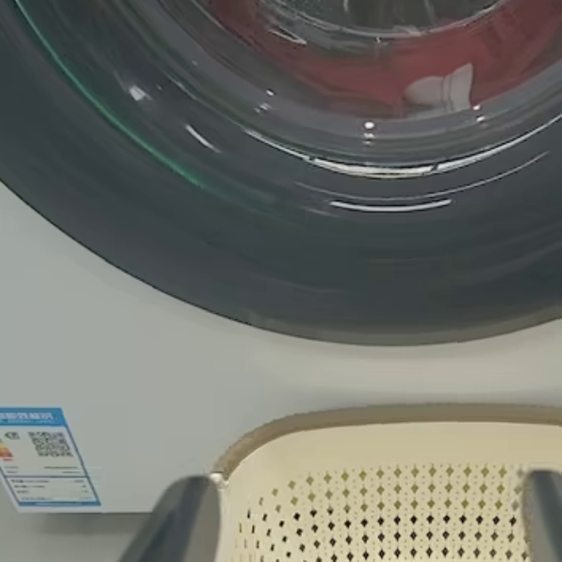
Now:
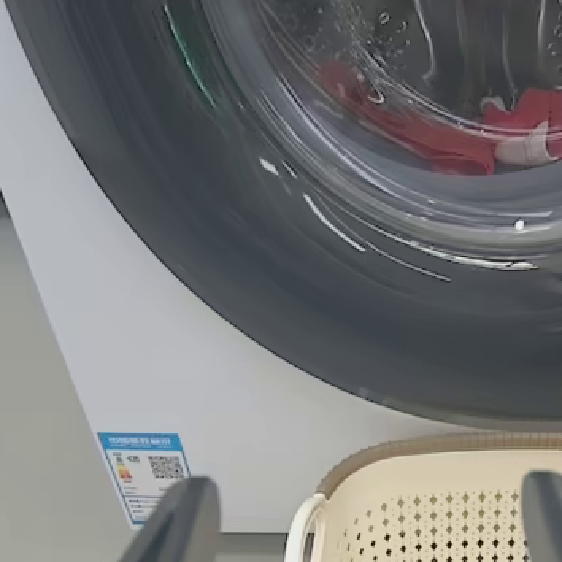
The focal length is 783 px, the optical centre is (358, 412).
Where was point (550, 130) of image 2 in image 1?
[466, 66]
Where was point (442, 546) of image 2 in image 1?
[357, 525]
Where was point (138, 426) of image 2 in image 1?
[15, 400]
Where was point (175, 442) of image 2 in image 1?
[57, 416]
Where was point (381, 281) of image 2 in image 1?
[278, 237]
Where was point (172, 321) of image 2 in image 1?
[46, 282]
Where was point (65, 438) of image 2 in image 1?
out of view
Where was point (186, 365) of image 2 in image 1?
[66, 332]
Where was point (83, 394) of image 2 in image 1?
out of view
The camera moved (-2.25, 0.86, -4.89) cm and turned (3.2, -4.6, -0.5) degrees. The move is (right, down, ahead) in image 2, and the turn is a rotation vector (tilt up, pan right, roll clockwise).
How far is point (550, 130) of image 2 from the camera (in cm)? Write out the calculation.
In image 1: (466, 66)
Lens distortion: small
Corrected for the turn = (466, 66) rotated by (-3.2, 4.6, 0.5) degrees = (531, 114)
Disparity in x = 531 - 550 = -19 px
Pixels from centre = 531 - 358 = 173 px
Depth = (focal length · move right - pixels from centre · move ahead) / disparity = (783 · (-2.25) - 173 · (-4.89)) / (-19) = (-1761.75 - (-845.97)) / (-19) = -915.78 / (-19) = 48.2 cm
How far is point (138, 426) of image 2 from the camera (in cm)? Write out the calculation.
In image 1: (15, 400)
Lens distortion: small
Corrected for the turn = (15, 400) rotated by (-3.2, 4.6, 0.5) degrees = (87, 441)
Disparity in x = 87 - 138 = -51 px
Pixels from centre = 87 - 358 = -271 px
Depth = (focal length · move right - pixels from centre · move ahead) / disparity = (783 · (-2.25) - (-271) · (-4.89)) / (-51) = (-1761.75 - 1325.19) / (-51) = -3086.94 / (-51) = 60.5 cm
